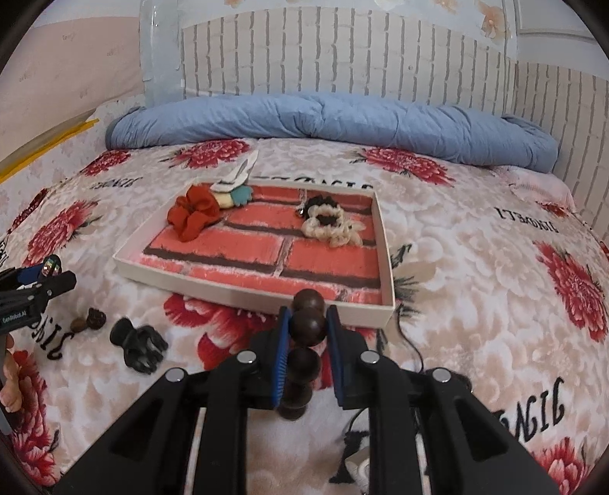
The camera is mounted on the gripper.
Depth of the spot at (172, 84) from the viewer in cm? Roughly is fine. Use a full sentence.
The estimated depth of the spot at (172, 84) from the camera is 95 cm.

Please report the distance between the lens and the spot at (211, 141). I need it in cm. Roughly is fine. Use a full sentence.
Along the camera's viewing axis, the spot at (211, 141) is 74 cm out.

Need depth of the spot at (269, 382) from the camera. I need it in cm. Roughly is fine. Use a full sentence.
The estimated depth of the spot at (269, 382) from the camera is 7 cm.

I'd like to know the distance between the spot at (268, 337) and the spot at (172, 84). I need it in cm. Roughly is fine. Use a full sentence.
The distance from the spot at (268, 337) to the spot at (172, 84) is 148 cm.

Report the point-to-point distance between the spot at (307, 293) and the spot at (269, 382). I need it in cm. Roughly is fine. Use a full sentence.
The 3D distance between the spot at (307, 293) and the spot at (269, 382) comes to 7 cm.

Estimate the distance between the camera and the spot at (285, 435). I need it in cm. Roughly is fine. Use a full sentence.
From where the picture was taken, the spot at (285, 435) is about 14 cm away.

